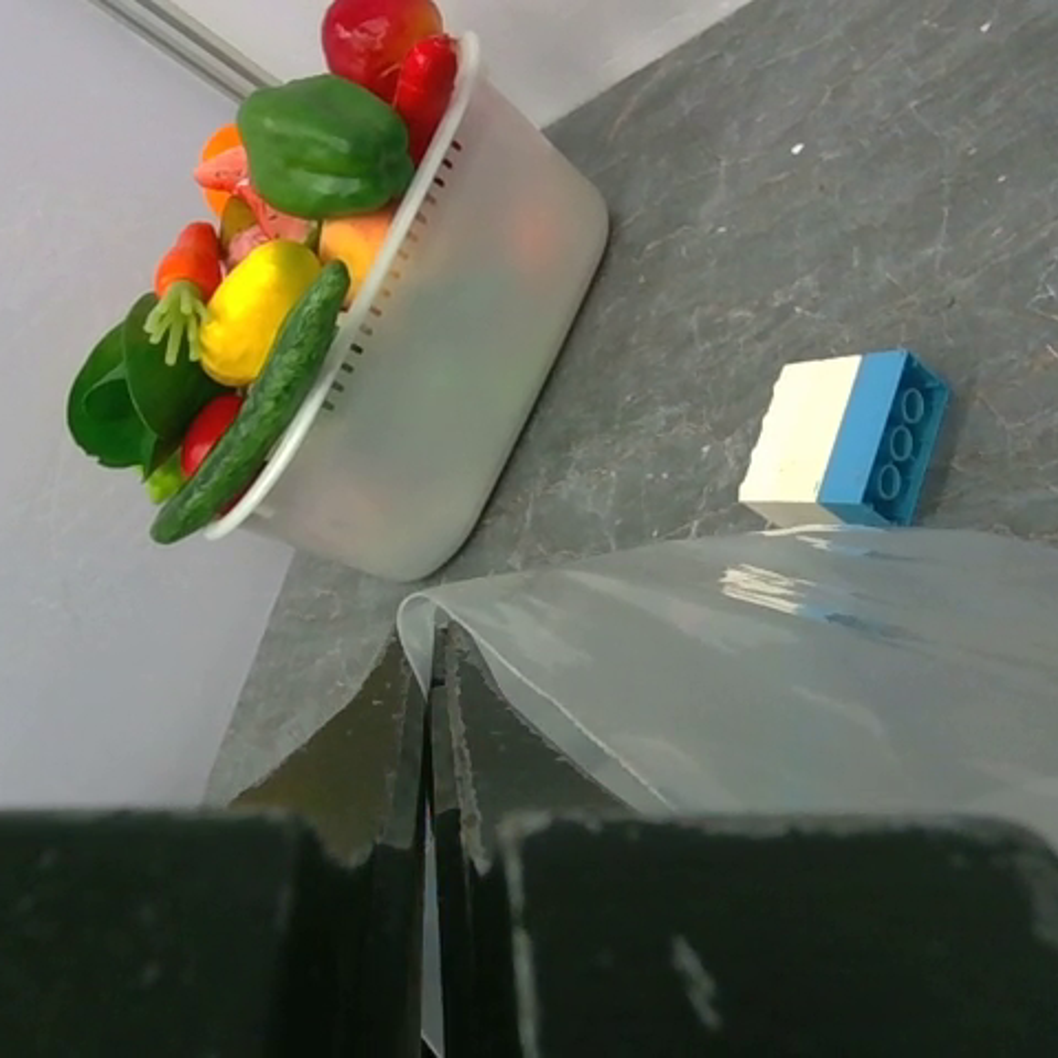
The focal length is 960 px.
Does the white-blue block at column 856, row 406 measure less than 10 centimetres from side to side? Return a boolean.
True
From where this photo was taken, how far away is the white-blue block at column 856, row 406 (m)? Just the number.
0.362
